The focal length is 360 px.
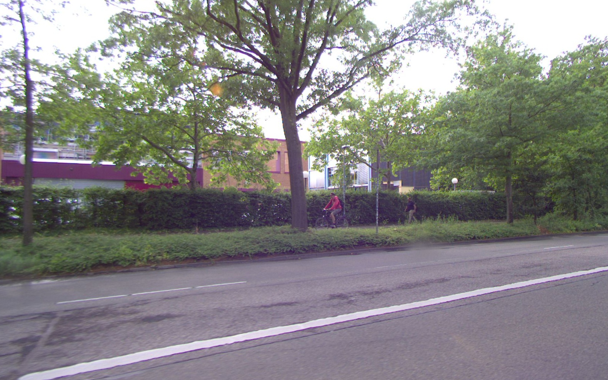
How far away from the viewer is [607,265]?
7163mm

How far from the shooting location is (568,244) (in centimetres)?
1120

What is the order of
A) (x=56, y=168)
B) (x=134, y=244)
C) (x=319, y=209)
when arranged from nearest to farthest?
(x=134, y=244) → (x=319, y=209) → (x=56, y=168)

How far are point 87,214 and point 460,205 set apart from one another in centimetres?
2379

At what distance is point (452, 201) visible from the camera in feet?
86.2

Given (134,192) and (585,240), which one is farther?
(134,192)

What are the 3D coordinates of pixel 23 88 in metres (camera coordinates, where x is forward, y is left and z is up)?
(9.32, 6.83, 2.37)

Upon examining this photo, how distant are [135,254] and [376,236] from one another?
24.3 feet

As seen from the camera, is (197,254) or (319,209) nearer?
(197,254)

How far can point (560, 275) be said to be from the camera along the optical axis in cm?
628

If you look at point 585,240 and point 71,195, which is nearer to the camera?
point 585,240

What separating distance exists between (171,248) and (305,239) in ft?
12.5

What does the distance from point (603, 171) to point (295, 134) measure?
21.0 m

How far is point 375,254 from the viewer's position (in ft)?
31.9

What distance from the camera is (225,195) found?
19.2 m

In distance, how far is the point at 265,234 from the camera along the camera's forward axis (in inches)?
437

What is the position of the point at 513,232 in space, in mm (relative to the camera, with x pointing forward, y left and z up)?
(15768, -9373, -1837)

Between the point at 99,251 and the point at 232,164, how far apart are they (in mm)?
14929

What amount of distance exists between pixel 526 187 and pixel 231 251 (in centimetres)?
1559

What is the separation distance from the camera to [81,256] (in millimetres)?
8540

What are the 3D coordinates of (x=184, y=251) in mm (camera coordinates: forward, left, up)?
(9643, 3097, -1540)

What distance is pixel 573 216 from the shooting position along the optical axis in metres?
19.4

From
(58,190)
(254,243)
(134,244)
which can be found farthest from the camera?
(58,190)
